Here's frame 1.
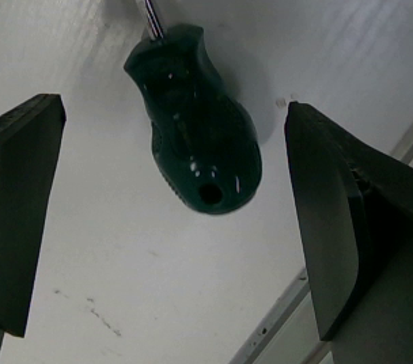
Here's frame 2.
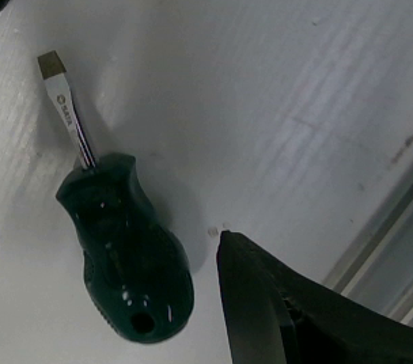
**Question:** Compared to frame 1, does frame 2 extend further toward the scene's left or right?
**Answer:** right

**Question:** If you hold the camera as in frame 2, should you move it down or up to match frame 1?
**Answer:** down

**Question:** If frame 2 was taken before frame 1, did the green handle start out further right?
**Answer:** no

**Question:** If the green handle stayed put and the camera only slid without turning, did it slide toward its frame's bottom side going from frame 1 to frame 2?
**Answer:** no

